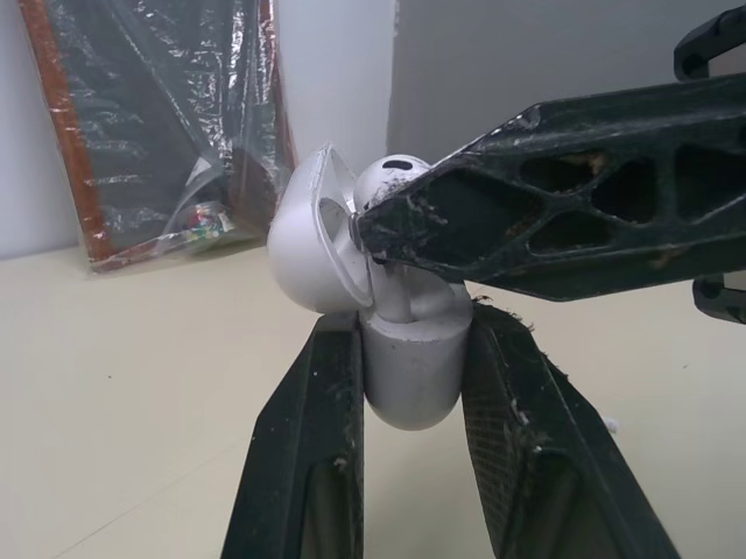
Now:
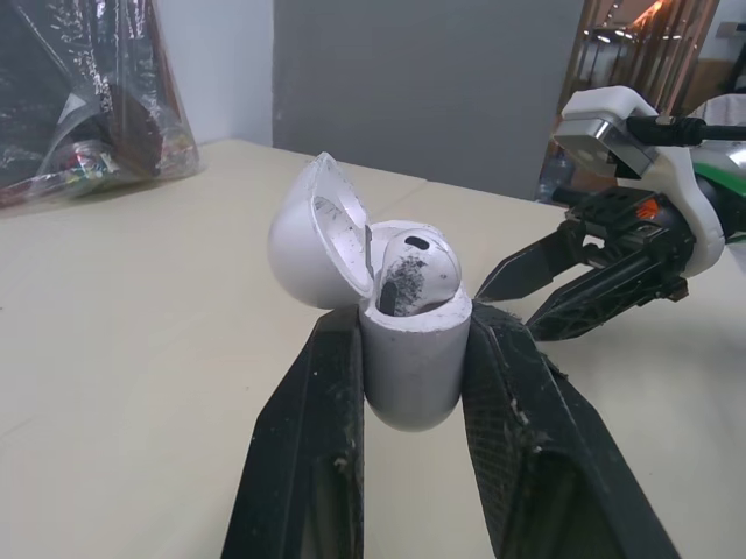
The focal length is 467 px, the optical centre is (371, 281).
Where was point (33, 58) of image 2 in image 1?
[171, 129]
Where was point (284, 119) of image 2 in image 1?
hidden
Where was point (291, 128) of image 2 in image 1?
hidden
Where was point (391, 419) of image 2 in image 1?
on the gripper
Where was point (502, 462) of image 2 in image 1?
on the gripper
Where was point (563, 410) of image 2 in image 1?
on the gripper
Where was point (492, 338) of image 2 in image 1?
on the gripper
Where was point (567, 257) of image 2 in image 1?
moved
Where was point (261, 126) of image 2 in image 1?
hidden
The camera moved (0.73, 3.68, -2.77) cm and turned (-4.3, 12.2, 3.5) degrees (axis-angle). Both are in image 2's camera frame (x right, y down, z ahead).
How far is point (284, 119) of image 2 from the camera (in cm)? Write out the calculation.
Match in image 1: hidden, so can't triangulate
Estimated depth ≈ 87.5 cm
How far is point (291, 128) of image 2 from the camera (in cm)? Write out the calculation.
Match in image 1: hidden, so can't triangulate
Estimated depth ≈ 87.8 cm
